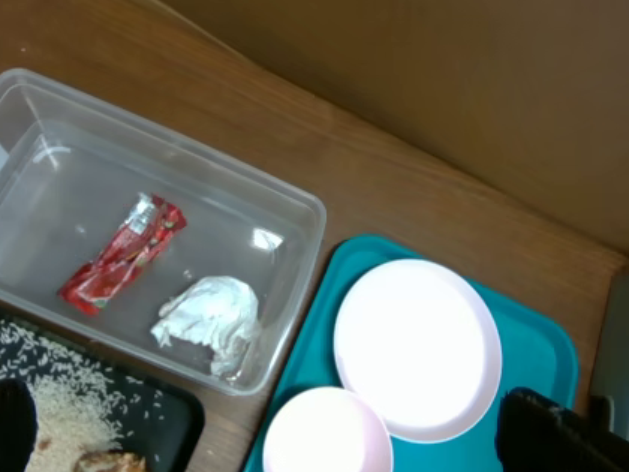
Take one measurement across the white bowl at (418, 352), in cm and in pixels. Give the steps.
Physical size ≈ 19.0 cm
Opposite edges: (355, 284), (484, 413)
Size in the image = sqrt((484 - 355)^2 + (413 - 284)^2) = 182 px
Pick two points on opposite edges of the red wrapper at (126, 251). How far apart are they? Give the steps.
Physical size ≈ 13.1 cm
Opposite edges: (79, 308), (168, 203)
Size in the image = sqrt((168 - 79)^2 + (308 - 203)^2) = 138 px
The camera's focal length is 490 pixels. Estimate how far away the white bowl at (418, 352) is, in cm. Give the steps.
Depth = focal length * physical size / size in the image = 490 * 19.0 / 182 = 51.2 cm
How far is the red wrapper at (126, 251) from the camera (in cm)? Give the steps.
Depth = focal length * physical size / size in the image = 490 * 13.1 / 138 = 46.5 cm
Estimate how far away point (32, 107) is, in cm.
46.6
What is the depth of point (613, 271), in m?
0.61
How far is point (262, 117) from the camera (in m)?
0.58
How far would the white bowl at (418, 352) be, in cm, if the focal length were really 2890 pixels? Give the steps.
Depth = focal length * physical size / size in the image = 2890 * 19.0 / 182 = 301.7 cm
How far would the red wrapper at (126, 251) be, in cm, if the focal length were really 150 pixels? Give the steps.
Depth = focal length * physical size / size in the image = 150 * 13.1 / 138 = 14.2 cm
